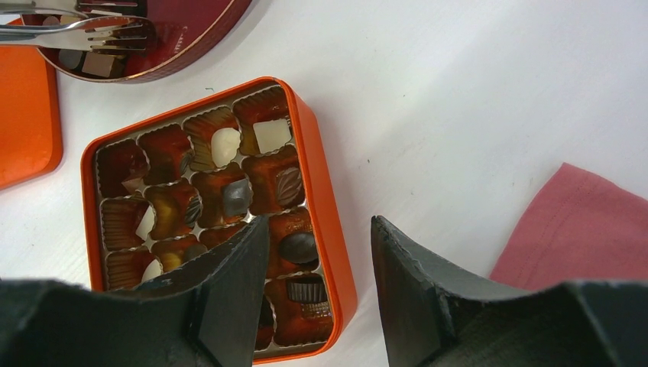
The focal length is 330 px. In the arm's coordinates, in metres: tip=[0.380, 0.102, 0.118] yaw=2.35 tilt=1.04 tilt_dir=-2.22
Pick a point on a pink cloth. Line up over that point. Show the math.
Pink cloth: at (579, 237)
Going straight down, the gripper lands at: (355, 225)
Offset right in the image: about 0.146 m
Offset up in the image: about -0.010 m
Image right, in the arm's axes = (cos(yaw), sin(yaw)) = (cos(2.35), sin(2.35)) = (-0.703, 0.711)
Image up, in the arm's axes = (-sin(yaw), cos(yaw)) = (-0.711, -0.703)
Move = offset right * image right + offset up * image up = 0.146 * (-0.703, 0.711) + (-0.010) * (-0.711, -0.703) = (-0.096, 0.111) m
Target = tip + move = (0.380, 0.102) + (-0.096, 0.111) = (0.284, 0.213) m
Distance to move = sqrt((-0.096)^2 + 0.111^2) = 0.147 m
Already lined up (within 0.02 m)? 0.147 >= 0.02, so no
